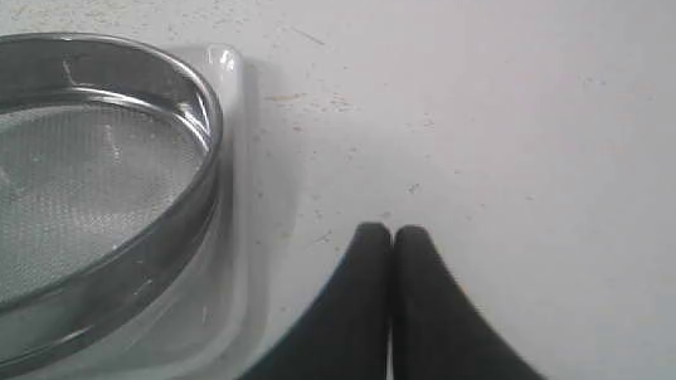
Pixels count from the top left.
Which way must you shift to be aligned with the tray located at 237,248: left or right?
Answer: Left
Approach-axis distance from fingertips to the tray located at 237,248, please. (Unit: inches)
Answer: 6.9 in
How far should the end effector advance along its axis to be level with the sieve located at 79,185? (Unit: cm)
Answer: 21.4 cm
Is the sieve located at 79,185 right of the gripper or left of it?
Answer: Left
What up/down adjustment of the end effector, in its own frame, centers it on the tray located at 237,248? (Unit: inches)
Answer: Down: 4.3 in
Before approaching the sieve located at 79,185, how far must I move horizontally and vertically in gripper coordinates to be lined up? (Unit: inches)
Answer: Left: 6.8 in; down: 3.6 in
